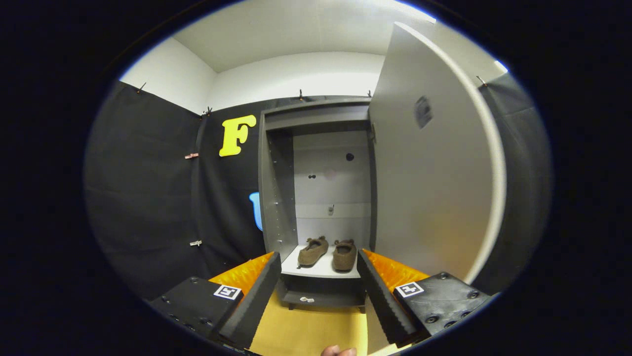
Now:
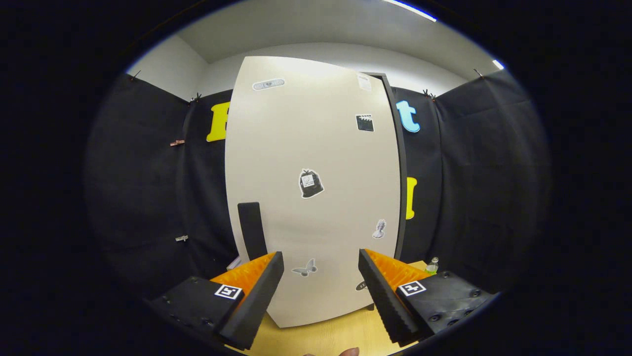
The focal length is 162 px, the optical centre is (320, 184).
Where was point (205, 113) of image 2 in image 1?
[216, 128]
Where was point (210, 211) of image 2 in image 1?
[223, 219]
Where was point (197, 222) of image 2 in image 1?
[211, 228]
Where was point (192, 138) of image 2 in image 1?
[206, 151]
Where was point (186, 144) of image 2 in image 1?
[200, 157]
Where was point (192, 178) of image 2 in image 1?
[207, 189]
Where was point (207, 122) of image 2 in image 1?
[219, 137]
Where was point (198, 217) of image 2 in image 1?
[212, 225]
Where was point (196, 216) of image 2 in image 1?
[210, 224]
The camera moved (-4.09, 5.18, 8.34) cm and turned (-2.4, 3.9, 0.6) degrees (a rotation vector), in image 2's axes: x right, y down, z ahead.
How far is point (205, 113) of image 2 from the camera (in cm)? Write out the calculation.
Same point in image 1: (216, 128)
Lens distortion: too large to triangulate
Depth: about 73.7 cm
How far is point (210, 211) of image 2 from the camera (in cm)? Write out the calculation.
Same point in image 1: (223, 219)
Lens distortion: too large to triangulate
Depth: about 75.4 cm
